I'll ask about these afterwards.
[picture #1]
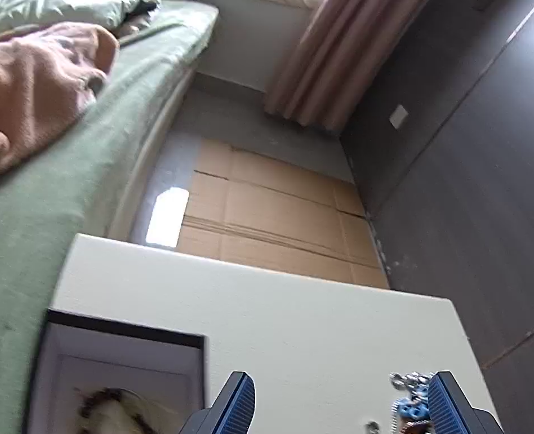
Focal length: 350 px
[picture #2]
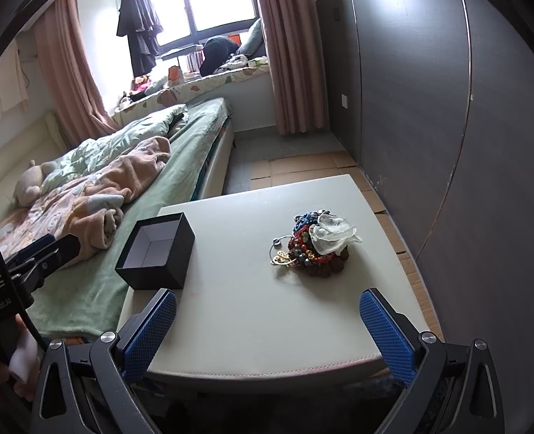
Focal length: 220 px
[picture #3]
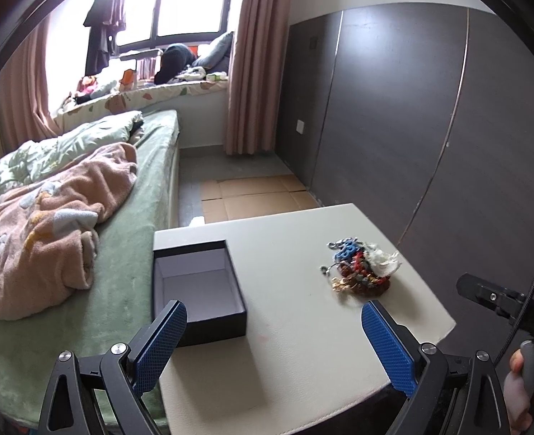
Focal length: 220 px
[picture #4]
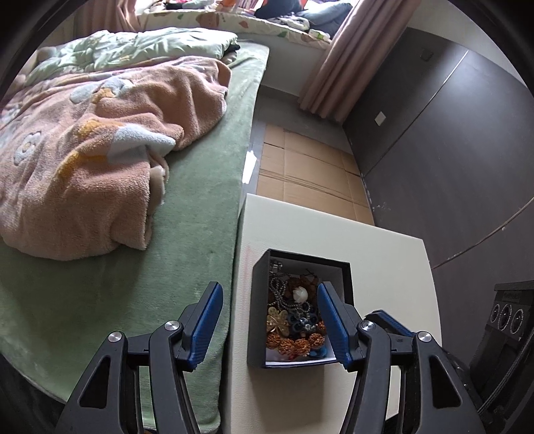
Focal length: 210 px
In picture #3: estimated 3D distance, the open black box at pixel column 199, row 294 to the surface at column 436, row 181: 72.5 centimeters
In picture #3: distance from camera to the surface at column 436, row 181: 54.7 centimeters
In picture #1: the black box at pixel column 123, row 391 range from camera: 19.4 centimeters
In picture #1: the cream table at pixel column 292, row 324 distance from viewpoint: 28.9 centimeters
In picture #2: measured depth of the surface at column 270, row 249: 33.1 centimeters
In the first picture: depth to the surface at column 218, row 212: 104.3 centimeters
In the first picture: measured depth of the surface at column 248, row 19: 140.4 centimeters
